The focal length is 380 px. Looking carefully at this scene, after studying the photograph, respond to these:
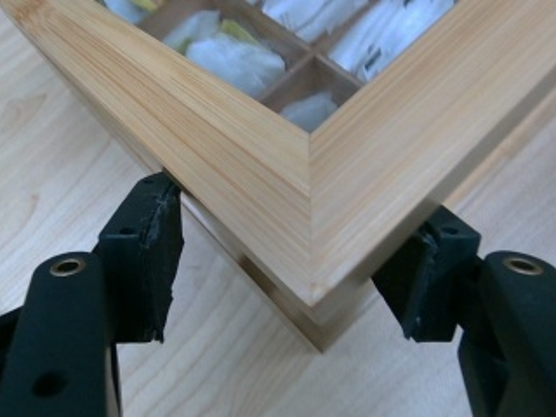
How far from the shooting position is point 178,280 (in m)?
0.197

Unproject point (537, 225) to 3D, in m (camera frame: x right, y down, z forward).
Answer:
(0.130, 0.008, 0.200)

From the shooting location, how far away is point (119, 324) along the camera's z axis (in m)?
0.081

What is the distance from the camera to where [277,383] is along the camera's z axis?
17.8cm

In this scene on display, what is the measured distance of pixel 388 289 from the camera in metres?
0.099

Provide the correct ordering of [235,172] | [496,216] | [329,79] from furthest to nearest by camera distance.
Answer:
[496,216], [329,79], [235,172]

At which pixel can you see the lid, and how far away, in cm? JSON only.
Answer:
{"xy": [259, 164], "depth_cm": 8.9}

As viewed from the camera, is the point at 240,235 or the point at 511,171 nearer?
the point at 240,235

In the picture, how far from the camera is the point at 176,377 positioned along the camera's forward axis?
0.592 ft

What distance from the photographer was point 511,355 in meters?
0.062

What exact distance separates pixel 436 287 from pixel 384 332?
0.360ft

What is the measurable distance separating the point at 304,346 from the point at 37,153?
0.666 feet

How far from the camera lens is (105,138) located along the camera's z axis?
23.2 cm

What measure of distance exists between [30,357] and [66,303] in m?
0.011

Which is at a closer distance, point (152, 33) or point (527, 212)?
point (152, 33)

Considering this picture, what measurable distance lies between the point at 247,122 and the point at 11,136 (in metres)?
0.224

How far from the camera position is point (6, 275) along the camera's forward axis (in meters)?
0.203

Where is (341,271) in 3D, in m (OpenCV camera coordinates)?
(0.012, 0.012, 0.075)
